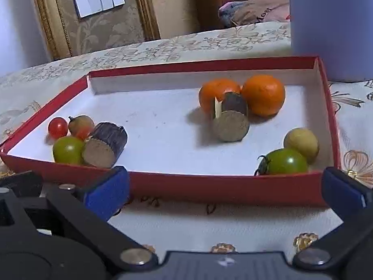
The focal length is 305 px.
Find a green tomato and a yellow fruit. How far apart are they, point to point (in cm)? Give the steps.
Green tomato: pixel (285, 161), depth: about 19.8 cm
Yellow fruit: pixel (301, 142), depth: about 22.6 cm
Difference in the image plane: about 2.0 cm
Depth difference = 22.6 - 19.8 = 2.8 cm
Total distance = sqrt(difference in the image plane^2 + depth difference^2) = sqrt(2.0^2 + 2.8^2) = 3.4 cm
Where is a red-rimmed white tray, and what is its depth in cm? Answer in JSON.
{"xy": [226, 190], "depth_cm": 19.6}
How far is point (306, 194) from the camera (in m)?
0.187
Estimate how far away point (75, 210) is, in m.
0.073
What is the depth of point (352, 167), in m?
0.224
